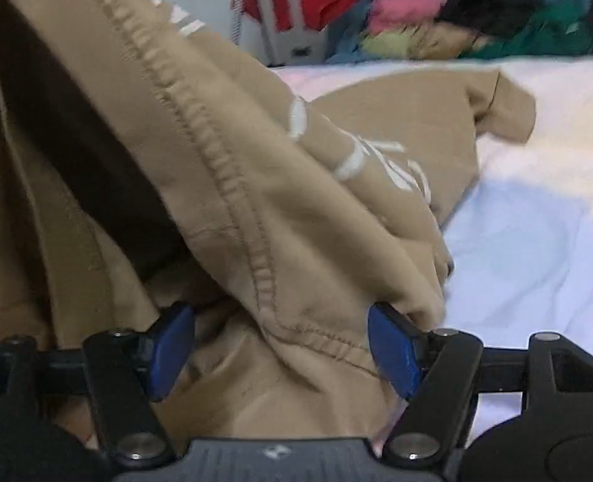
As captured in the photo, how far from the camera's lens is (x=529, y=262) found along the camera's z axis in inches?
10.23

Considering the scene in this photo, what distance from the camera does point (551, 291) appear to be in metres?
0.24

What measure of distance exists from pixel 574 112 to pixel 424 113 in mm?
188

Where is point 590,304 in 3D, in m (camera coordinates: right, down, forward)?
(0.166, 0.039, 0.224)

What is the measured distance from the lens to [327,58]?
1386 mm

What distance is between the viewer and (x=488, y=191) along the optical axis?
1.077 ft

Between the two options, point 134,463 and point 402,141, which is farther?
point 402,141

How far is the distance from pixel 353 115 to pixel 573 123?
0.762 ft

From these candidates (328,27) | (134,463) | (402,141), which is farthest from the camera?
(328,27)

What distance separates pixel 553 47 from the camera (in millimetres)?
1007

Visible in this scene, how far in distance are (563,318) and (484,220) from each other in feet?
0.33

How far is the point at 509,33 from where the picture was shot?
1.10 meters

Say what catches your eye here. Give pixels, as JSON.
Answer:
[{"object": "tan sweatshirt", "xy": [221, 163]}]

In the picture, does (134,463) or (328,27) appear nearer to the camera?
(134,463)

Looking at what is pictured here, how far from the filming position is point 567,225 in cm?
28.0

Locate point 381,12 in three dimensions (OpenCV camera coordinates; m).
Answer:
(0.259, -0.675, 1.252)

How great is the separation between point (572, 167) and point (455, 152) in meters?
0.11

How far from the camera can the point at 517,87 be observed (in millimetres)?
449
